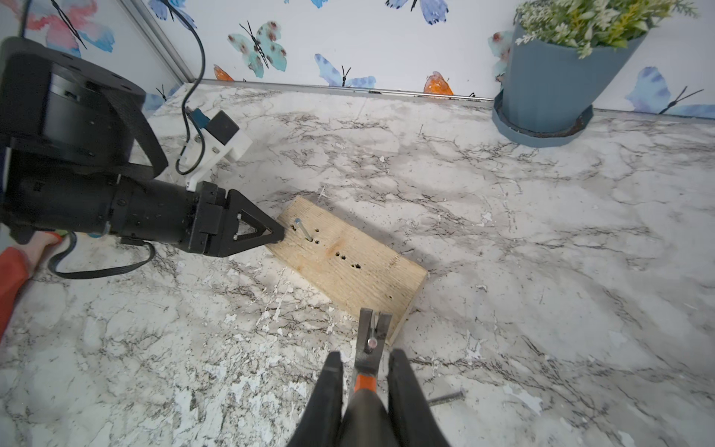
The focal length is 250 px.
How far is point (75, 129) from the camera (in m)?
0.168
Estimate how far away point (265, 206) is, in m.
0.400
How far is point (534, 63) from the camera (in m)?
0.304
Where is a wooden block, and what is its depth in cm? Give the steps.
Position in the image: (363, 275)
Opposite edges: (285, 235), (410, 308)
Apparent size = sqrt((410 - 285)^2 + (308 - 235)^2) = 145 px
Physical size: about 17.1 cm
Distance = focal length * physical size / apparent size = 250 * 17.1 / 145 = 29.5 cm
